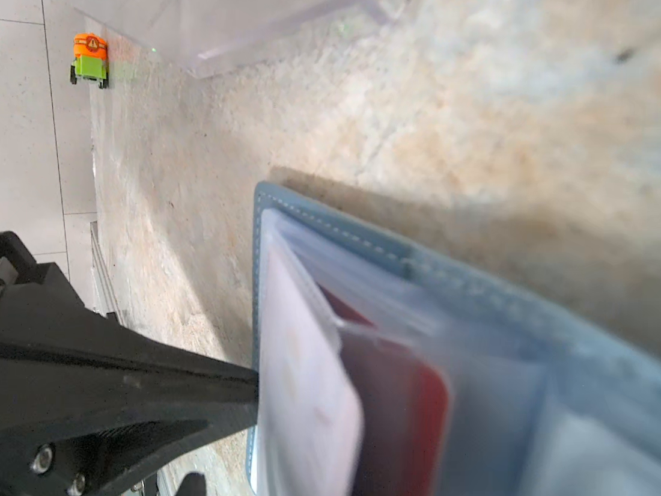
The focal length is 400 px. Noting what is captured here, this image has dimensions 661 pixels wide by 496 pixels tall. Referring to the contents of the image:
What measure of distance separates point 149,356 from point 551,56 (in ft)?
0.33

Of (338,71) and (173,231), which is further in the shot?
(173,231)

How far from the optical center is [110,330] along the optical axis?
0.10m

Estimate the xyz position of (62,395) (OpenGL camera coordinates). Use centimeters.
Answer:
(-6.7, -3.5, -8.8)

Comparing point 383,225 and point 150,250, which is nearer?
point 383,225

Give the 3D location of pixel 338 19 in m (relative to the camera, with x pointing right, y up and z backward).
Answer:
(0.000, 0.041, -0.082)

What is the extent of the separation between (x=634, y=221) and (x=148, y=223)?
25.4cm

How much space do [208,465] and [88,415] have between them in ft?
0.40

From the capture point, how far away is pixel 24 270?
127 mm

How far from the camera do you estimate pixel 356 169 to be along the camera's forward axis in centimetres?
8.7

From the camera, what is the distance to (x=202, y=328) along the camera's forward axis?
0.594 ft

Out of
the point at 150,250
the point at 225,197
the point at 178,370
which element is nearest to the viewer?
the point at 178,370

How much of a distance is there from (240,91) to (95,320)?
78 mm

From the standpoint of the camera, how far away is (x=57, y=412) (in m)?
0.09

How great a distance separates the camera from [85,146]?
20.58 inches

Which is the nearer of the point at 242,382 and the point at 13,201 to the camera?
the point at 242,382

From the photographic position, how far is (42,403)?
86 mm

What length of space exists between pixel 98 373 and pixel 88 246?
585 mm

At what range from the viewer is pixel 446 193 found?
0.07 meters

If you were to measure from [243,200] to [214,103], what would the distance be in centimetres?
3.9

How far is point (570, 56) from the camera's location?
57 millimetres

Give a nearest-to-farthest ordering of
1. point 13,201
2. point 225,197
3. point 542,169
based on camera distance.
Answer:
point 542,169 < point 225,197 < point 13,201

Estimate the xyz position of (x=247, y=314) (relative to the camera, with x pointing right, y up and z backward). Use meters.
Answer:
(-0.030, -0.022, -0.139)
